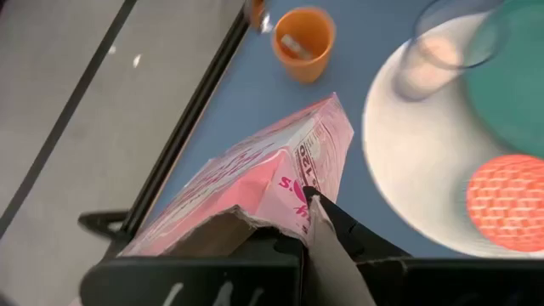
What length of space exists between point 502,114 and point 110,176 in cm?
161.9

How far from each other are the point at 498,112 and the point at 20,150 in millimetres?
2125

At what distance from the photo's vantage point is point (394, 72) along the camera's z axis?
0.44 metres

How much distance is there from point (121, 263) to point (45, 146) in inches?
77.85

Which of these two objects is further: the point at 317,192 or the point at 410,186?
the point at 410,186

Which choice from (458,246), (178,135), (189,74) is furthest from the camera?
(189,74)

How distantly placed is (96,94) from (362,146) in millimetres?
1626

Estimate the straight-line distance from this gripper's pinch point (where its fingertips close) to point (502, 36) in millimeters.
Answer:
328

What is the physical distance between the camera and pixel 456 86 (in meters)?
0.42

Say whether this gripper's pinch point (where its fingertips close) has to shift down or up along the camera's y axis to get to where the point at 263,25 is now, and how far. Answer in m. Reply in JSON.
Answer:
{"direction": "up", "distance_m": 0.183}

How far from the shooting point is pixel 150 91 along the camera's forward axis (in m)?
1.50

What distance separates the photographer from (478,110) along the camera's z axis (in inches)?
15.99

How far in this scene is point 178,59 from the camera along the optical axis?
150.2 centimetres

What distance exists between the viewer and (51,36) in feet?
5.39

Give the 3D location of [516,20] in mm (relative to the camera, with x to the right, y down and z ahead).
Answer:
(355, -198, 400)

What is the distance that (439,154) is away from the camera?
0.42 metres

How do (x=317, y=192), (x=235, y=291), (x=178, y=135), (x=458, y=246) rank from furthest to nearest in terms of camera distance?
(x=178, y=135) > (x=458, y=246) > (x=317, y=192) > (x=235, y=291)

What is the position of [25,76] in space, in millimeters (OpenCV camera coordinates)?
(-1488, -471, 1628)

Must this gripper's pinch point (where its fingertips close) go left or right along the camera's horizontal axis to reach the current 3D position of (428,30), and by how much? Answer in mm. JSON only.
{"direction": "right", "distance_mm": 172}

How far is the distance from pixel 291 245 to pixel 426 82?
352 millimetres

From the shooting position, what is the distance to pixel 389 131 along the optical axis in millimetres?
433

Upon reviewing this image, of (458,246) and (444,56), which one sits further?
(458,246)

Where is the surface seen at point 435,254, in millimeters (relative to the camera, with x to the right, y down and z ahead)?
(238, 146, 402)

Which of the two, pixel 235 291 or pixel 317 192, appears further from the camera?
pixel 317 192

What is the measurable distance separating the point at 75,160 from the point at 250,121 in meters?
1.48

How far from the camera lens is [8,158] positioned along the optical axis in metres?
1.56

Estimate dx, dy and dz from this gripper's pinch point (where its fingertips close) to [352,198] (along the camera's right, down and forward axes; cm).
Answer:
(11.2, 4.8, 32.1)
